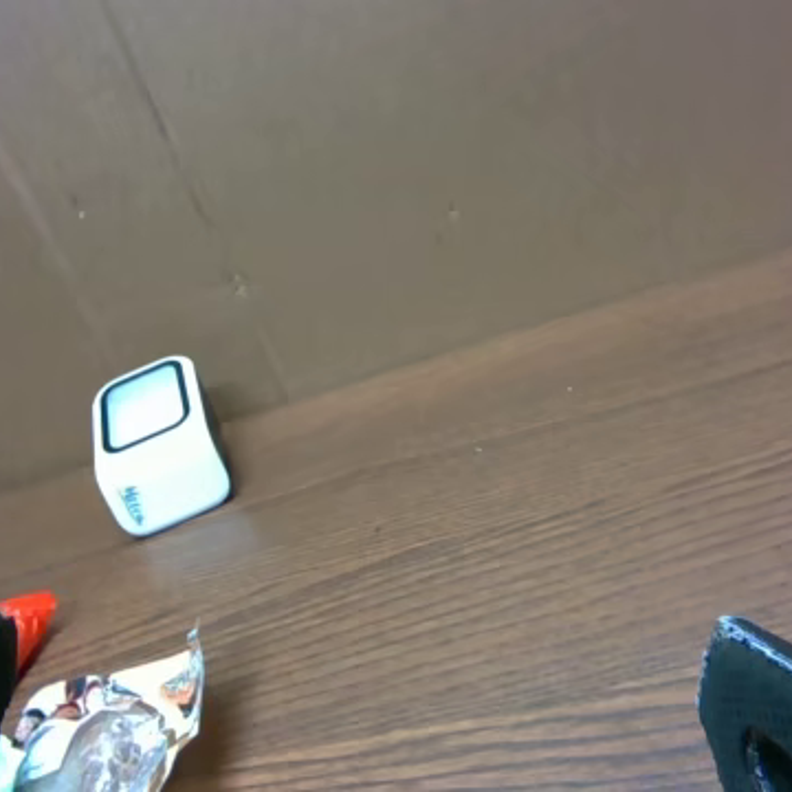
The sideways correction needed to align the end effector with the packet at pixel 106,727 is 11.5 cm to the left.
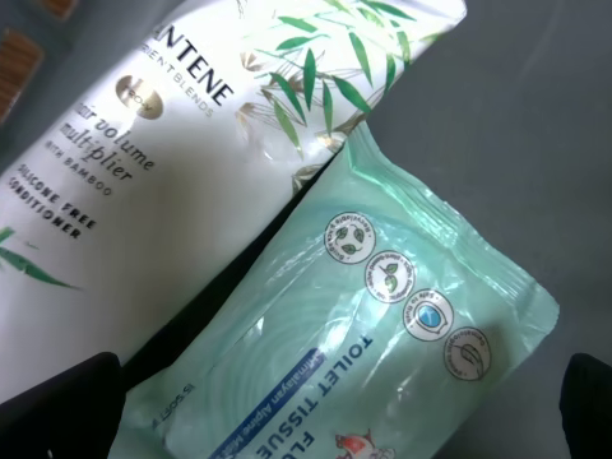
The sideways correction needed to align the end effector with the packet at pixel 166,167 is 4.1 cm to the left.
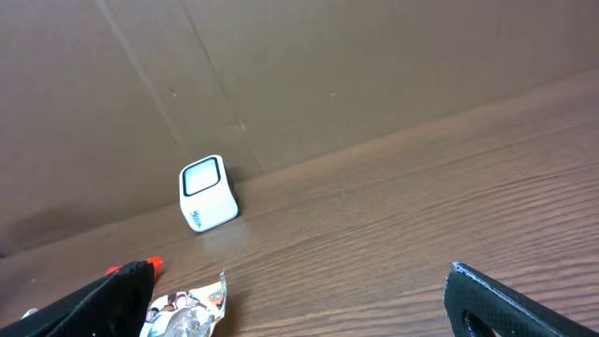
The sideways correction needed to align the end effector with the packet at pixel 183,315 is 12.2 cm to the left.
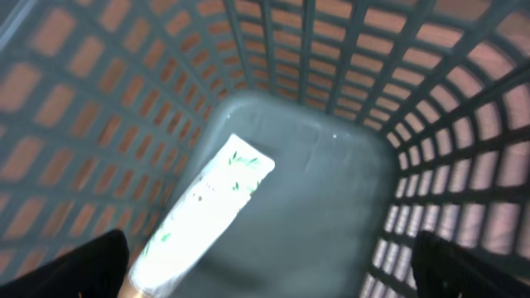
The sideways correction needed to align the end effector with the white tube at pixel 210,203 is 5.9 cm to the left.
